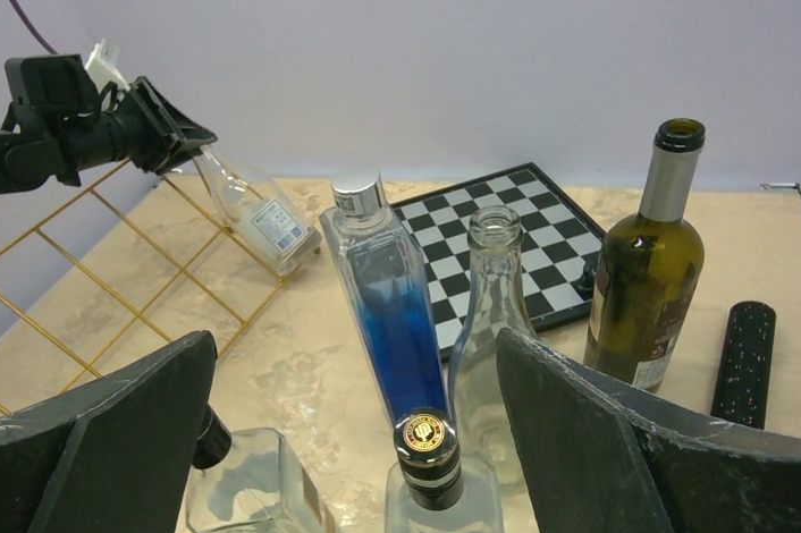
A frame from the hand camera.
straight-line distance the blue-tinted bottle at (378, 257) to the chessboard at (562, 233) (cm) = 42.0
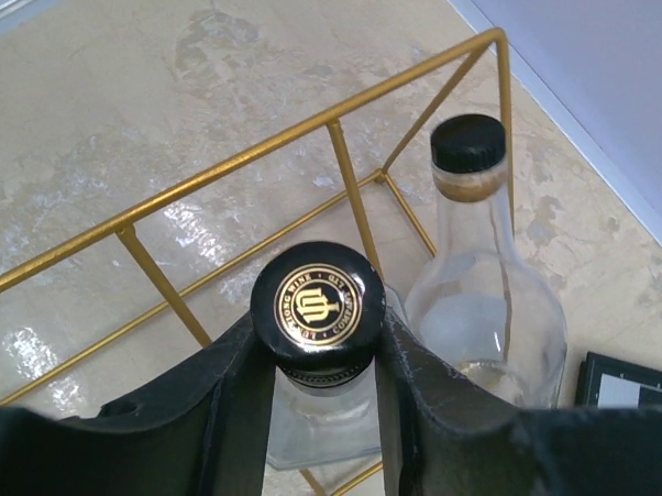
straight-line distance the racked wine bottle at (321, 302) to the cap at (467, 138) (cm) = 9.8
